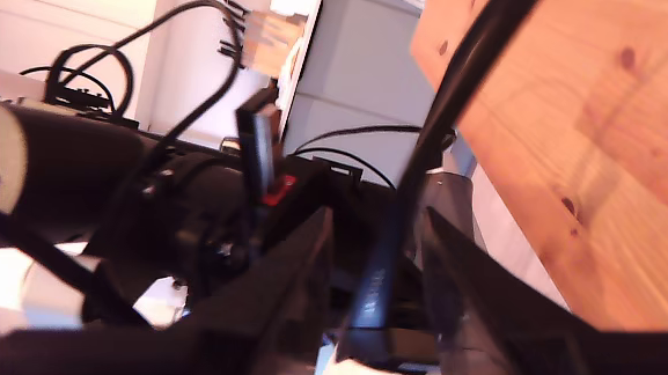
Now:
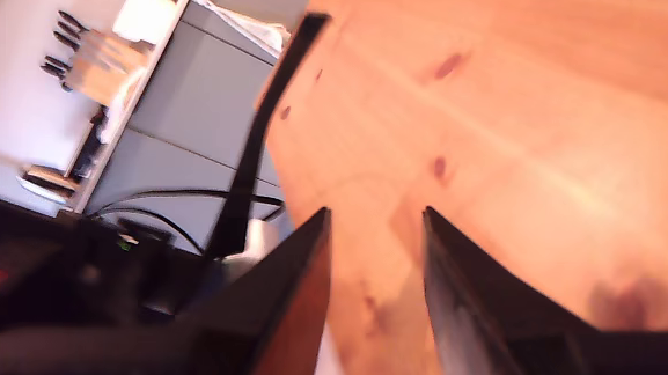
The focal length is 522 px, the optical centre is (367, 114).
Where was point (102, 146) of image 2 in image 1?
[279, 112]
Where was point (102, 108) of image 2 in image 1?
[272, 80]
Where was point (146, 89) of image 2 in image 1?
[306, 57]
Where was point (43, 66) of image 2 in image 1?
[219, 51]
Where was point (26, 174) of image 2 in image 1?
[221, 145]
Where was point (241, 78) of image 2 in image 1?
[389, 33]
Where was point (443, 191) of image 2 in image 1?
[636, 80]
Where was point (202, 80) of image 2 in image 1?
[353, 41]
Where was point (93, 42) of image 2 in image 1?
[256, 22]
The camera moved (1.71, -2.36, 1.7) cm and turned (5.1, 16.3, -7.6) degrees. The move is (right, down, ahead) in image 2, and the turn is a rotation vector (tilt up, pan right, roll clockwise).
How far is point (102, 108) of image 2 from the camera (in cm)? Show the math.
Match in image 1: (272, 80)
Lens distortion: small
Corrected for the turn = (272, 80) rotated by (-5.1, -16.3, 7.6) degrees = (109, 102)
Parallax in x = 109 - 102 = 7 px, too small to triangulate
Depth by eye: about 228.1 cm
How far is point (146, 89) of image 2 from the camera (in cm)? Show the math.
Match in image 1: (306, 57)
Lens distortion: small
Corrected for the turn = (306, 57) rotated by (-5.1, -16.3, 7.6) degrees = (153, 83)
Parallax in x = 153 - 146 = 7 px, too small to triangulate
Depth by eye: about 203.6 cm
